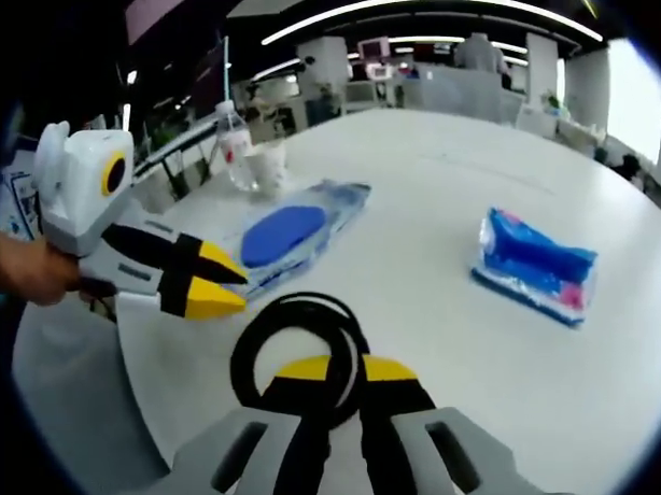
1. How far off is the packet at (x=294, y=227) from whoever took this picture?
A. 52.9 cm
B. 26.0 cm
B
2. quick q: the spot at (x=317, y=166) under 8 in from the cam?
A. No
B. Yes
A
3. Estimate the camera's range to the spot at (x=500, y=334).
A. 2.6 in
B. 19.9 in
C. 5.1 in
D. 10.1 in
C
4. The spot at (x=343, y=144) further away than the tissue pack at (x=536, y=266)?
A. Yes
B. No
A
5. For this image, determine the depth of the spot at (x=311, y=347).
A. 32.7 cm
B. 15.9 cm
B
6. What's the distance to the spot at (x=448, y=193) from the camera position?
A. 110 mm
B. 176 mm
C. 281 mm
C
